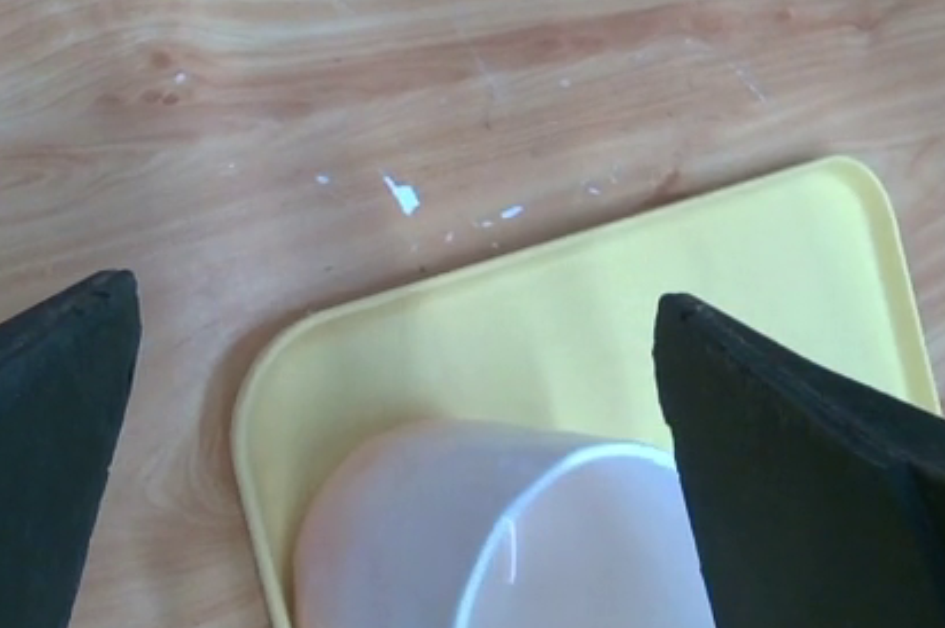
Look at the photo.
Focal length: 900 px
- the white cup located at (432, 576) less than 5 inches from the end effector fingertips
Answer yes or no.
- yes
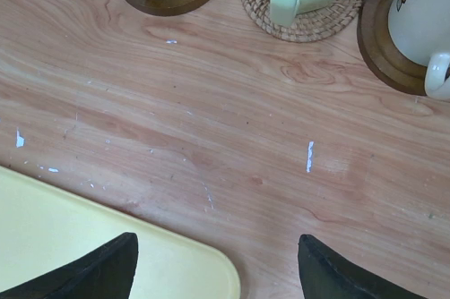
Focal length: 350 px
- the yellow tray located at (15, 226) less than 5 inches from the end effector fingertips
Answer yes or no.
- no
